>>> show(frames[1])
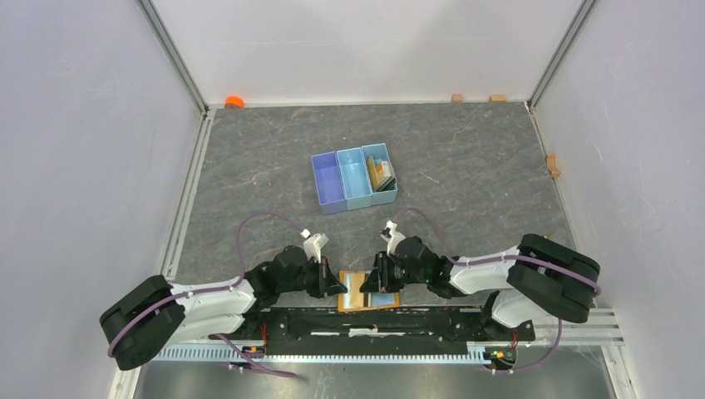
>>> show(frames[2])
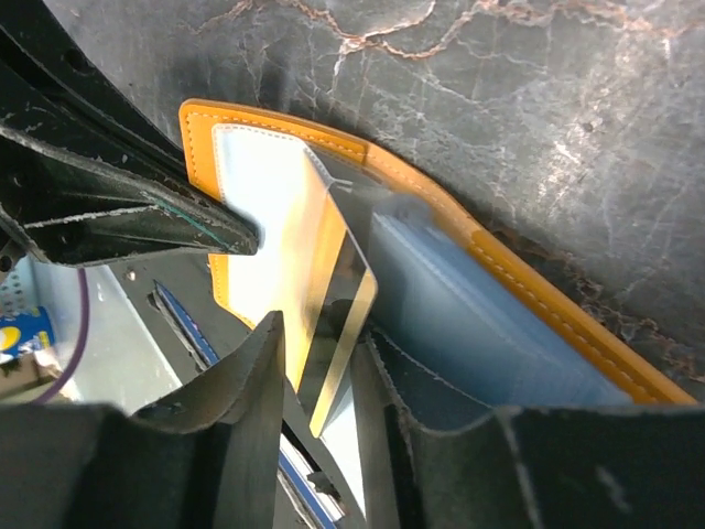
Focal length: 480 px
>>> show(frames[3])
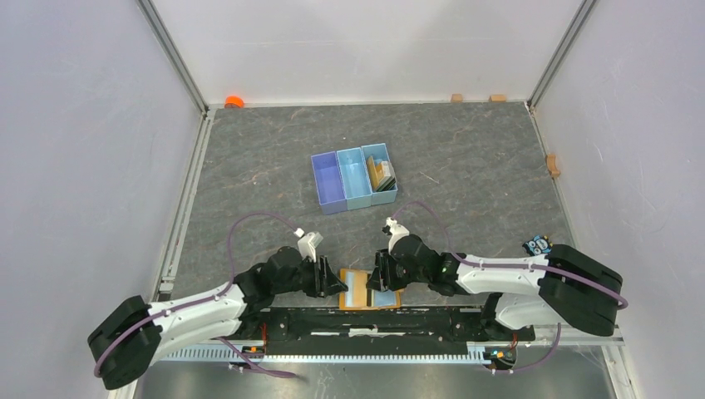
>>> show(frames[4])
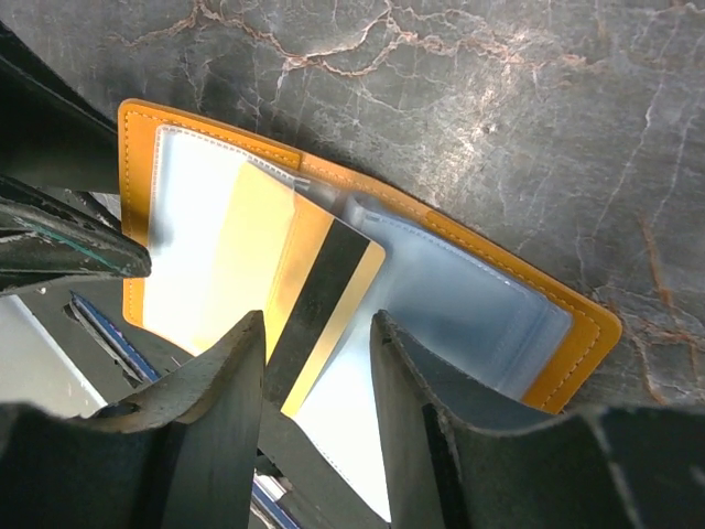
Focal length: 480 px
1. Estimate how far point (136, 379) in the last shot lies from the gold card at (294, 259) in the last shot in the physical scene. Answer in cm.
I'd say 14.8 centimetres.
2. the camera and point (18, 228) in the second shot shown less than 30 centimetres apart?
yes
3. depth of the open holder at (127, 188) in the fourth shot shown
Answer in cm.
The depth is 16.0 centimetres.
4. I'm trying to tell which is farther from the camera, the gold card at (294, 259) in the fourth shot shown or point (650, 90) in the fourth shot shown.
The farther one is the gold card at (294, 259) in the fourth shot shown.
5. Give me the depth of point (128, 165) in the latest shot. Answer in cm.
Looks like 15.6 centimetres.
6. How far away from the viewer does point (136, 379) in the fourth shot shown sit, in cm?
The depth is 24.8 centimetres.
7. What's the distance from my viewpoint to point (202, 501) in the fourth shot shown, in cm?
The camera is 6.8 centimetres from point (202, 501) in the fourth shot shown.
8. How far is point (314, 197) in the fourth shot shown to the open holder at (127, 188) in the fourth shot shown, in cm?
Close to 6.8 centimetres.
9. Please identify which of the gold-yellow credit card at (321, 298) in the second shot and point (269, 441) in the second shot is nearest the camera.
It looks like point (269, 441) in the second shot is nearer.
